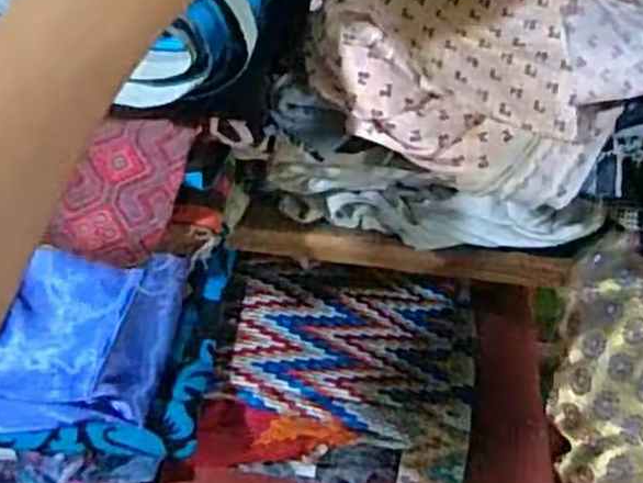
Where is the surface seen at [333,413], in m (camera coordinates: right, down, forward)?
(0.009, 0.121, 0.575)

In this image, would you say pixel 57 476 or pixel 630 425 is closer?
pixel 630 425

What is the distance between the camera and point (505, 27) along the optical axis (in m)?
0.411

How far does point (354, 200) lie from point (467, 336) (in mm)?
189

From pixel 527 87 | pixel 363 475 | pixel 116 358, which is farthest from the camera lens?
pixel 363 475

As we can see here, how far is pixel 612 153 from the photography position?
41.6 centimetres

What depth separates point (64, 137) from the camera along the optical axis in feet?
0.911

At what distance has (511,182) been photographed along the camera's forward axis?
1.313ft

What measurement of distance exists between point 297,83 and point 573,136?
0.471ft

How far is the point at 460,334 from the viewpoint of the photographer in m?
0.639

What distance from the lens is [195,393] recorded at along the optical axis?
0.551 m

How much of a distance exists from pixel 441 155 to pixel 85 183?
186mm

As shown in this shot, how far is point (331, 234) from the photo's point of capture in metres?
0.539

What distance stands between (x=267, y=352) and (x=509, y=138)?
0.273 metres

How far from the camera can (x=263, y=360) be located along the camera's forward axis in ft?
1.935

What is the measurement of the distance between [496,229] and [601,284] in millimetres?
72

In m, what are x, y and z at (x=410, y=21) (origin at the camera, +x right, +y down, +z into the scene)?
(0.046, -0.113, 0.402)

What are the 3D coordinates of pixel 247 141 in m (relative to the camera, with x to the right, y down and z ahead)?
(-0.040, -0.055, 0.435)

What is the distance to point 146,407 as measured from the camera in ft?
1.715

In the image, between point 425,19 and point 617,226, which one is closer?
point 425,19

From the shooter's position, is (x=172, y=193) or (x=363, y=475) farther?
(x=363, y=475)

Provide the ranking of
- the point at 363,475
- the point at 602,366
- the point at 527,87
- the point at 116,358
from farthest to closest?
1. the point at 363,475
2. the point at 116,358
3. the point at 602,366
4. the point at 527,87

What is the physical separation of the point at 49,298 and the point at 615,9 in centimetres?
39.8
